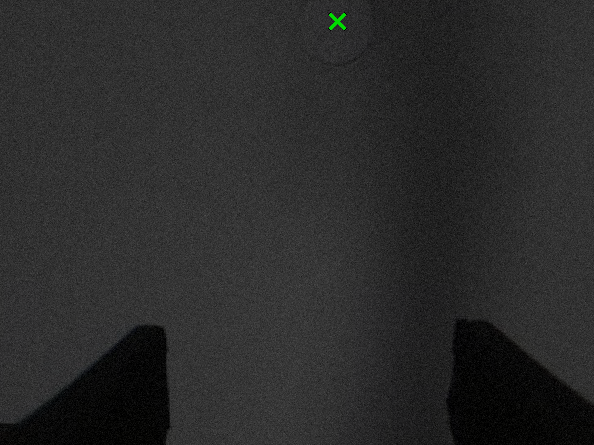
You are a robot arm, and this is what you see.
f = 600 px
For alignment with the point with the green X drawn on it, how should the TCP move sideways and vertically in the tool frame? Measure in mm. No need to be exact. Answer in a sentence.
Getting the TCP in line with the point with the green X drawn on it takes 19 millimetres right and 47 millimetres up.
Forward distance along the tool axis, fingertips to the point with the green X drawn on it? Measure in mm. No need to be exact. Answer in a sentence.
The approach-axis offset between the TCP and the point with the green X drawn on it is 235 millimetres.
